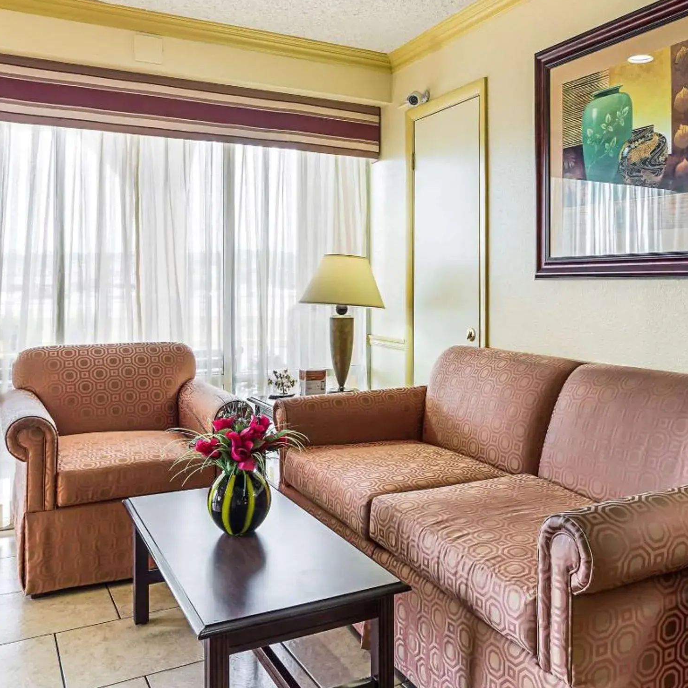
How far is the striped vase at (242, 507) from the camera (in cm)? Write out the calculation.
Endpoints: (240, 469), (240, 536)
True size ≈ 19.0 cm
Apparent size = 536 − 469 = 67 px
Focal length ≈ 720 px
Distance = focal length × true size / apparent size = 720 × 19.0 / 67 = 204.2 cm
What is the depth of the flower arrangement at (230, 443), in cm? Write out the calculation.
Endpoints: (185, 449), (306, 440)
True size ≈ 35.2 cm
Apparent size = √((306 − 185)² + (449 − 440)²) = 121 px
Distance = focal length × true size / apparent size = 720 × 35.2 / 121 = 209.5 cm
